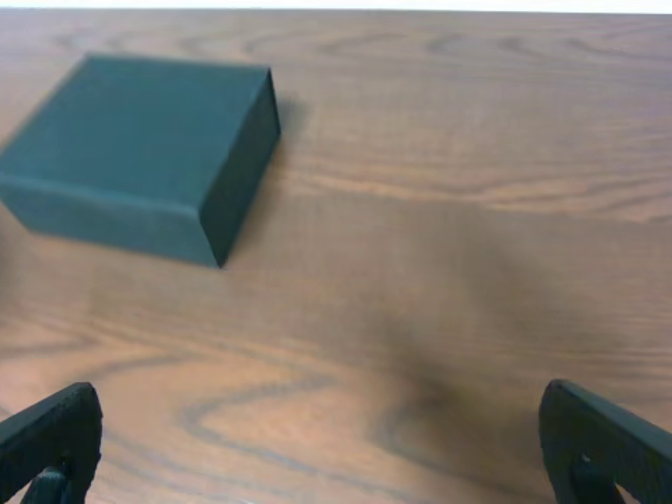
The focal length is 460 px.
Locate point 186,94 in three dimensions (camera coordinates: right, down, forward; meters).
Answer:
(-0.134, -0.142, 0.402)

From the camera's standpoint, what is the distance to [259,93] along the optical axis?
403 mm

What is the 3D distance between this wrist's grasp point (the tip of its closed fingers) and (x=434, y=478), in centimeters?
24.2

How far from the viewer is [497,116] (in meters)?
0.487

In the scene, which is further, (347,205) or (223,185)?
(347,205)

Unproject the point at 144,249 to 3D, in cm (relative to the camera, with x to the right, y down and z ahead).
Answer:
(-17.0, -0.2, 39.6)

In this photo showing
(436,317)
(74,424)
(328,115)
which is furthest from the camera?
(328,115)

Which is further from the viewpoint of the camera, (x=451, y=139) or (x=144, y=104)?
(x=451, y=139)

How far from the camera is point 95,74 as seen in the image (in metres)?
0.428

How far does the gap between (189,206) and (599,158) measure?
384 mm

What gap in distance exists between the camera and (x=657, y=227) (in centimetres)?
40.0

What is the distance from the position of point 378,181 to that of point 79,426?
38.2cm

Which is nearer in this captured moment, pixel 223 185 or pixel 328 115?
pixel 223 185

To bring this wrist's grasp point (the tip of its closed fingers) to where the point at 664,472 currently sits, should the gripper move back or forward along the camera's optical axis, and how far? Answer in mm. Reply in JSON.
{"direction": "back", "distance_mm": 31}

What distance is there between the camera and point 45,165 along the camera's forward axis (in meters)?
0.358

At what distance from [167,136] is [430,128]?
0.872ft

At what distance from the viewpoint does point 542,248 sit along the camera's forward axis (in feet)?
1.288

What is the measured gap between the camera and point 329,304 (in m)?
0.371

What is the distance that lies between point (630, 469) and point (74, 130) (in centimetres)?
43.4

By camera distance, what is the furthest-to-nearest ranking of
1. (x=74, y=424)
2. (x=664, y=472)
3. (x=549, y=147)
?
(x=549, y=147) → (x=74, y=424) → (x=664, y=472)

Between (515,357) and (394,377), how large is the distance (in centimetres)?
9.1

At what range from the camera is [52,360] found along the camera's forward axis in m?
0.352

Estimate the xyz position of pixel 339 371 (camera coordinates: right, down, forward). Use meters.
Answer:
(0.002, 0.089, 0.340)

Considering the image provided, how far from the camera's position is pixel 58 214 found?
381mm

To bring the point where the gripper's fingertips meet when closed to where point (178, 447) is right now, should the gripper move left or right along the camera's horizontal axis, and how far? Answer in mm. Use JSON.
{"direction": "left", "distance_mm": 106}

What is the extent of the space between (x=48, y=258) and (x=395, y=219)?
324 millimetres

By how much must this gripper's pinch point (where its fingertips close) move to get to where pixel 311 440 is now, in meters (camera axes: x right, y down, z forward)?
(-0.012, 0.096, 0.219)
